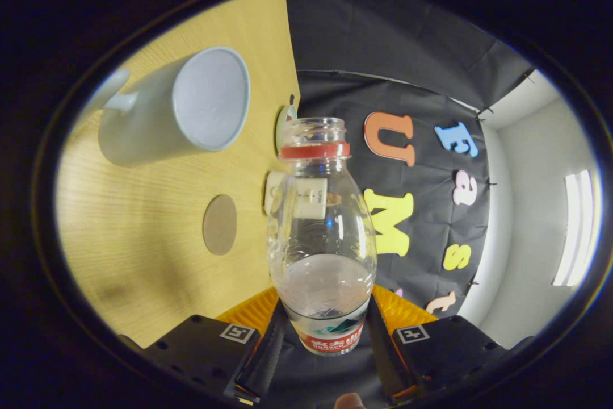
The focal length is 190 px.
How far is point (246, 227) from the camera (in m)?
0.358
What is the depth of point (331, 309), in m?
0.090
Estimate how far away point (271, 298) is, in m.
0.112
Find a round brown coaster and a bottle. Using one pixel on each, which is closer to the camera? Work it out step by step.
Round brown coaster: pixel (219, 224), depth: about 26.7 cm
Bottle: pixel (322, 238), depth: about 8.3 cm
Depths: 8.3 < 26.7
Answer: bottle
